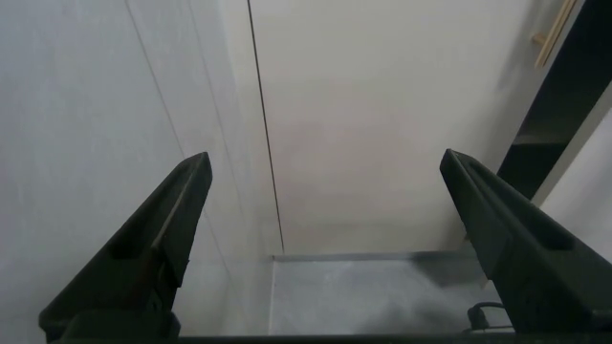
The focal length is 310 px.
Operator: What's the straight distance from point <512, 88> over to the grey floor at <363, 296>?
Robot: About 524 millimetres
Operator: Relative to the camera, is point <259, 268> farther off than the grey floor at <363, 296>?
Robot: No
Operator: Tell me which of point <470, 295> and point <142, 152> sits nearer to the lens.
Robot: Point <142, 152>
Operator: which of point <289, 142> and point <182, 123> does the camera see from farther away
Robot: Point <289, 142>
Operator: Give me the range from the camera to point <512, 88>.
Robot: About 428 millimetres
